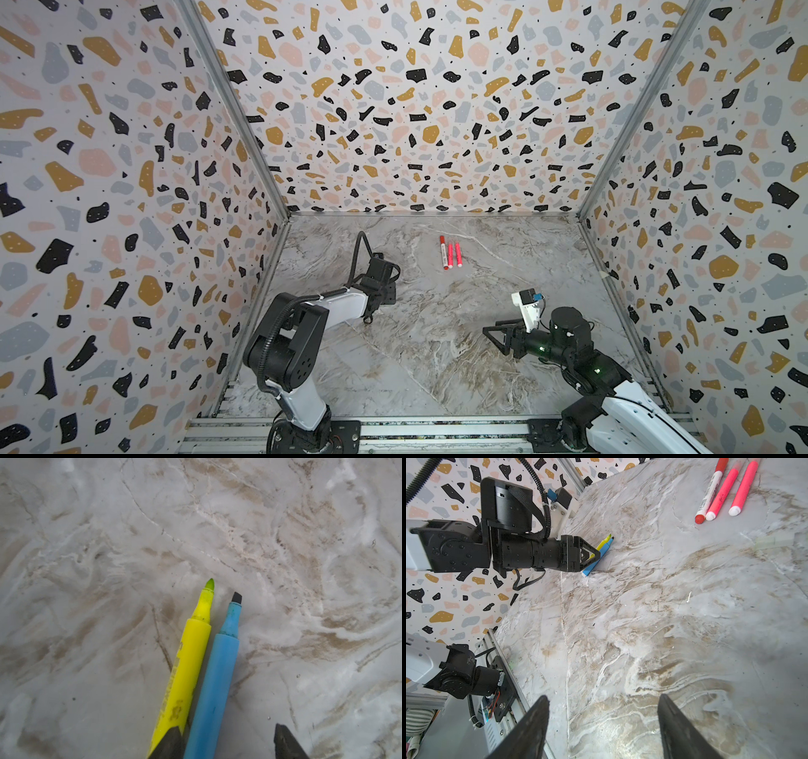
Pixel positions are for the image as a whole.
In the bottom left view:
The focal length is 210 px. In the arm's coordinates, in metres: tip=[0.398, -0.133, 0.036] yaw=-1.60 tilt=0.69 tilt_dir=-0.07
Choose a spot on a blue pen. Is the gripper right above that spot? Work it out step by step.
Blue pen: pixel (217, 683)
Going straight down, the gripper lands at: (228, 727)
Error right in the picture ≈ -0.007 m
Error up in the picture ≈ 0.023 m
Picture right, in the arm's axes = (cos(yaw), sin(yaw)) = (cos(-1.60), sin(-1.60)) = (-0.029, -1.000)
Picture up, in the arm's axes = (-sin(yaw), cos(yaw)) = (1.000, -0.029)
Move = error right * picture right + error up * picture up = -0.007 * (-0.029, -1.000) + 0.023 * (1.000, -0.029) = (0.023, 0.006) m
Target = tip + move = (0.398, -0.133) + (0.023, 0.006) = (0.421, -0.127) m
Distance to move = sqrt(0.023^2 + 0.006^2) = 0.024 m
Lined up (within 0.02 m)? 0.024 >= 0.02, so no
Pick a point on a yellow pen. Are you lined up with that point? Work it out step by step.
Yellow pen: pixel (191, 658)
Going straight down, the gripper lands at: (228, 727)
Error right in the picture ≈ -0.020 m
Error up in the picture ≈ 0.035 m
Picture right, in the arm's axes = (cos(yaw), sin(yaw)) = (cos(-1.60), sin(-1.60)) = (-0.029, -1.000)
Picture up, in the arm's axes = (-sin(yaw), cos(yaw)) = (1.000, -0.029)
Move = error right * picture right + error up * picture up = -0.020 * (-0.029, -1.000) + 0.035 * (1.000, -0.029) = (0.036, 0.019) m
Target = tip + move = (0.398, -0.133) + (0.036, 0.019) = (0.434, -0.114) m
Distance to move = sqrt(0.036^2 + 0.019^2) = 0.041 m
Lined up (within 0.02 m)? 0.041 >= 0.02, so no
